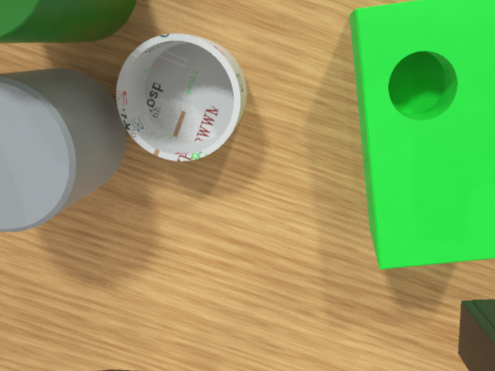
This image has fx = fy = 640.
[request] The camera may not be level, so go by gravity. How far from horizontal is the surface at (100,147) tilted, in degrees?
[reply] 90 degrees
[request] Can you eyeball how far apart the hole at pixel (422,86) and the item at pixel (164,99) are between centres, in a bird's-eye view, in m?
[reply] 0.06 metres
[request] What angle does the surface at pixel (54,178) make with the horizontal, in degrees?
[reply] 0 degrees
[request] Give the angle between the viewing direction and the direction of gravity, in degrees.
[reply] 14 degrees
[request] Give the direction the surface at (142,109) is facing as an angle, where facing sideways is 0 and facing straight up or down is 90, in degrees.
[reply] 3 degrees
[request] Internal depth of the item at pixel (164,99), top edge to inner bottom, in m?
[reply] 0.02 metres
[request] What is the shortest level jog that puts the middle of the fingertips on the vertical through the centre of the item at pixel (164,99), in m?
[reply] 0.05 metres
